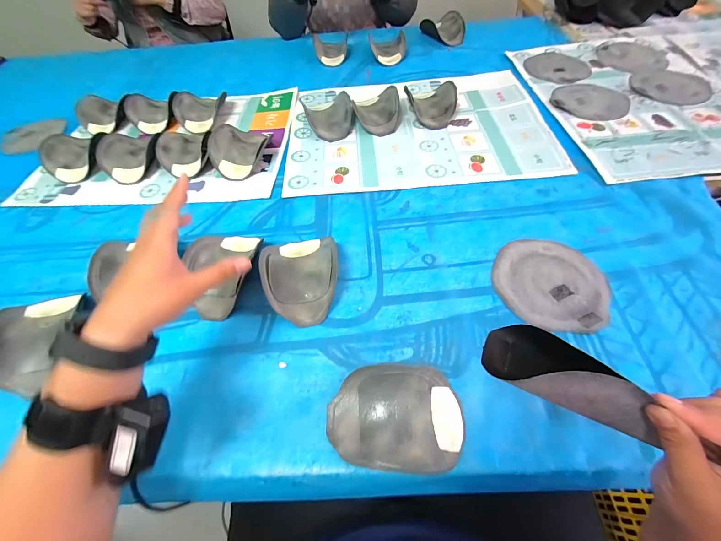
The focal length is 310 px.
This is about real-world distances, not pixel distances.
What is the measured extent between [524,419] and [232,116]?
33.82 inches

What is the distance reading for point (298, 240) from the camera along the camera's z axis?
512 mm

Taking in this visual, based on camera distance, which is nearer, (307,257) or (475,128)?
(307,257)

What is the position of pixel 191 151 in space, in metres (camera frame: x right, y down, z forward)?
(-0.371, -0.261, 0.675)

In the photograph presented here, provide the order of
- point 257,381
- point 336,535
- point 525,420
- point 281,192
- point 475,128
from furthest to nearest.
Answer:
point 475,128, point 281,192, point 336,535, point 257,381, point 525,420

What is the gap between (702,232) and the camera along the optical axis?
18.62 inches

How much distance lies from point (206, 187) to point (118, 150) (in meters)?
0.231

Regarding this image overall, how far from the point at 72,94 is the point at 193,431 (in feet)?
3.683

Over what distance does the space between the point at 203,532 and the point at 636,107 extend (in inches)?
68.69

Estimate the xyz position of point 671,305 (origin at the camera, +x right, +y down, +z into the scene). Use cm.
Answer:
(41.6, 4.6, 40.9)

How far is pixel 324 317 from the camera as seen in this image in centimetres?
42.3

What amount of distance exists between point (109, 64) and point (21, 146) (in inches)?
16.94

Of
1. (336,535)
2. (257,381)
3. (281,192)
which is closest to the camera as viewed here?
(257,381)

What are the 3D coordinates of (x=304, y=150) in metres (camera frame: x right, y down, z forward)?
(-0.119, -0.255, 0.650)

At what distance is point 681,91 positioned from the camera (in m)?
0.705

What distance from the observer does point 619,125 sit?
25.00 inches

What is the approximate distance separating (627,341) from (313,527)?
0.487 metres

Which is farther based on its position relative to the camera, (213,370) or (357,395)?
(213,370)

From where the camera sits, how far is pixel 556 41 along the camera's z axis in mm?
928

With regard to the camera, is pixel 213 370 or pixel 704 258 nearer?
pixel 213 370

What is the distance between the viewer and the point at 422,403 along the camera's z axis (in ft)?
1.129

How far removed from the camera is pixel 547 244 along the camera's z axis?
18.67 inches

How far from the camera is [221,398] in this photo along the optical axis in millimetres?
372
